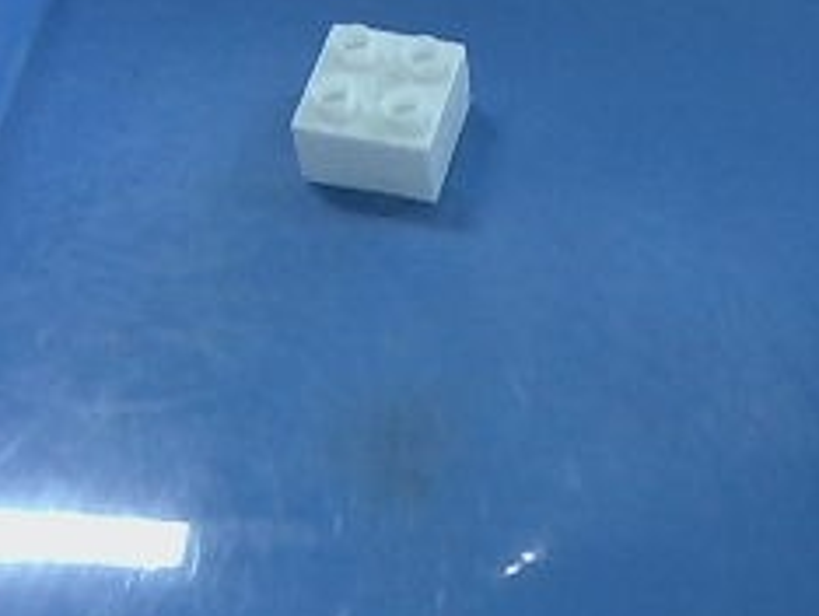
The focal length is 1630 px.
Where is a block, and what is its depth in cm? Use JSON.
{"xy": [379, 117], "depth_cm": 36.2}
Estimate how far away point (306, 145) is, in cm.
36.6
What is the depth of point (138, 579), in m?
0.32
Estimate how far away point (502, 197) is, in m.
0.38
